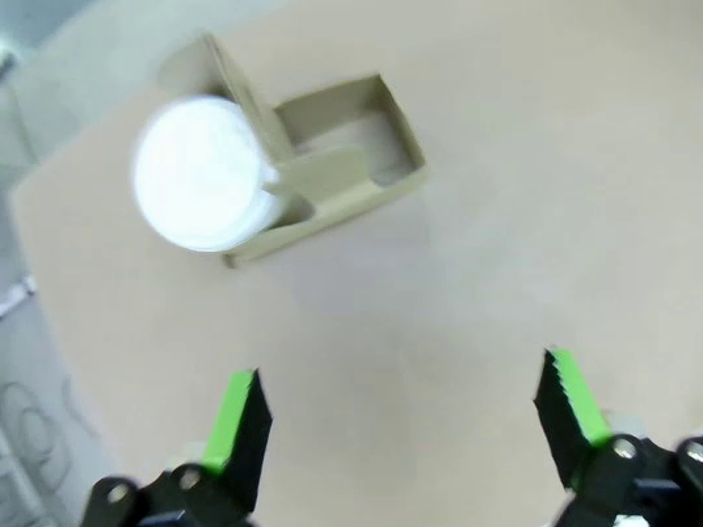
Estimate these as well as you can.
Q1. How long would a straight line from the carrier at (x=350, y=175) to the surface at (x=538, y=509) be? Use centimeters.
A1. 37.1 cm

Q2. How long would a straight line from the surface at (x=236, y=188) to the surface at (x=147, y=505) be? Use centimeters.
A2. 19.7 cm

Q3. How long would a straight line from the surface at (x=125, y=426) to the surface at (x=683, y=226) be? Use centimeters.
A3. 61.7 cm

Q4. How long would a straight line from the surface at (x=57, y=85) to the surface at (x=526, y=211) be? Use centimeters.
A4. 179.8 cm

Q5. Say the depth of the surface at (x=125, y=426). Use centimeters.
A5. 45.4 cm

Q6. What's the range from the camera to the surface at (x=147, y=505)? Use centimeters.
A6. 8.9 cm

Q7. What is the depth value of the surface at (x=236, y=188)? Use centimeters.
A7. 26.1 cm

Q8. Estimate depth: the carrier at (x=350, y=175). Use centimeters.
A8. 30.8 cm

